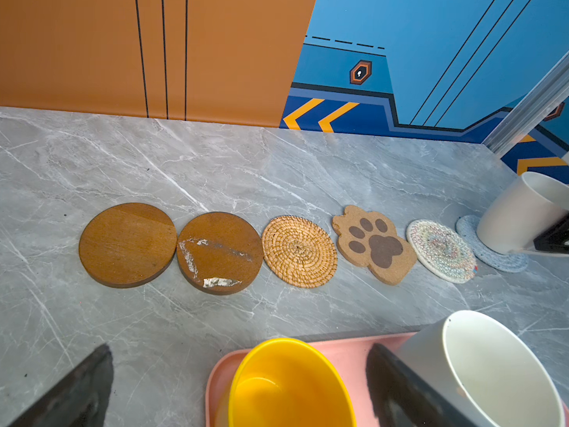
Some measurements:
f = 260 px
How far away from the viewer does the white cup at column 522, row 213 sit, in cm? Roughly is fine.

Looks like 43 cm.

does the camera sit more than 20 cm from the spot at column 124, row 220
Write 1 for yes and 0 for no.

1

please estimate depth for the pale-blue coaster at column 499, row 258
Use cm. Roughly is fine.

Its depth is about 48 cm.

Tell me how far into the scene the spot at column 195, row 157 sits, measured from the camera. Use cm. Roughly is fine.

About 42 cm from the camera.

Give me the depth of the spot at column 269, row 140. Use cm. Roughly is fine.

The depth is 51 cm.

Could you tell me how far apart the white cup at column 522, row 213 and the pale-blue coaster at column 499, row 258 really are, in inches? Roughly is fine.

Just about 3 in.

